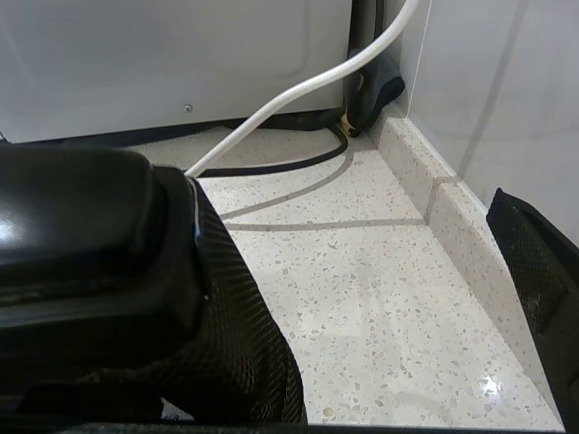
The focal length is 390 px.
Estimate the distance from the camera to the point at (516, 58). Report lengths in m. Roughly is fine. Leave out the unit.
0.22
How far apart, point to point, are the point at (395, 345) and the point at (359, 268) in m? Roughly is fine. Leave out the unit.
0.06
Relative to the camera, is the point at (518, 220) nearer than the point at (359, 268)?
yep
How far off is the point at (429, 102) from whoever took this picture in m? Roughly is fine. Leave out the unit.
0.31
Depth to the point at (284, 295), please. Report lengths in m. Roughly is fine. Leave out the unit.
0.27
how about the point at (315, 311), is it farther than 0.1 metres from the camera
yep
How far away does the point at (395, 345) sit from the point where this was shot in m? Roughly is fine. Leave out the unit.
0.24
